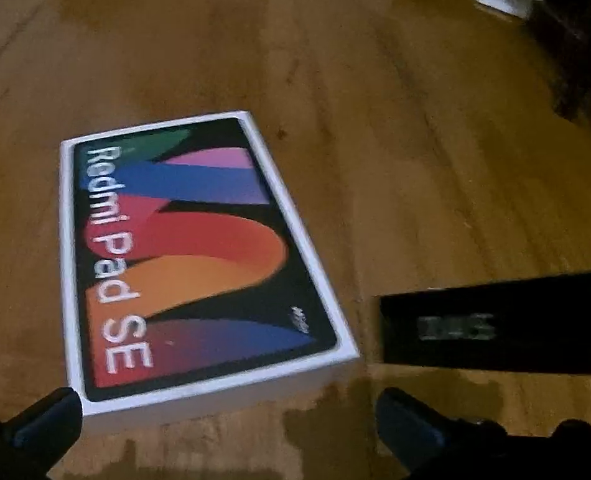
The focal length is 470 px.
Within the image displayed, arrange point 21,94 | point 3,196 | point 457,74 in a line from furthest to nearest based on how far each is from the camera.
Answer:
1. point 457,74
2. point 21,94
3. point 3,196

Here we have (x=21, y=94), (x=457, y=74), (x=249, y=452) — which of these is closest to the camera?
(x=249, y=452)

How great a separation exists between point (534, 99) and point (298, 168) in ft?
1.143

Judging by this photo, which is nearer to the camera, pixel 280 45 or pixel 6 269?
pixel 6 269

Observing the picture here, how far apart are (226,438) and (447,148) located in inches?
11.77

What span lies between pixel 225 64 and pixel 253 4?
0.567 feet

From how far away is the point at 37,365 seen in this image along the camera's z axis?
209mm

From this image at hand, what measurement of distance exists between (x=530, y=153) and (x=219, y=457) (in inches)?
15.30

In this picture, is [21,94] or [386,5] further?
[386,5]

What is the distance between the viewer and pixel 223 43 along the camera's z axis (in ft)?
1.467

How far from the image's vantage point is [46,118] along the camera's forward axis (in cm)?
34.1

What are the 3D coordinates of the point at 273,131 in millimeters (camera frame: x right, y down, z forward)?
(-16, -85, 355)

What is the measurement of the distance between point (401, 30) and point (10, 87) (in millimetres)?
455

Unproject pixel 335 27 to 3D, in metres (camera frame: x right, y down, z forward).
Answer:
(0.055, -0.254, 0.507)

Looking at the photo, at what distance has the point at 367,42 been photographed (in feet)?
1.615

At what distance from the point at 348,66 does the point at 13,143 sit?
1.055 feet

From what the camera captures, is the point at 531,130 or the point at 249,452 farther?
the point at 531,130

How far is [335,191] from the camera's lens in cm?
32.1

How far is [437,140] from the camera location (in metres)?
0.384

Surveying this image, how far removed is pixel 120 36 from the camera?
44.5 cm

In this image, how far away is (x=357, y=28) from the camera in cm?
51.4

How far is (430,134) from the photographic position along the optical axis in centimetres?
38.8

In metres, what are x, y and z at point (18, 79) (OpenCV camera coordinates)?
(-0.267, -0.173, 0.383)
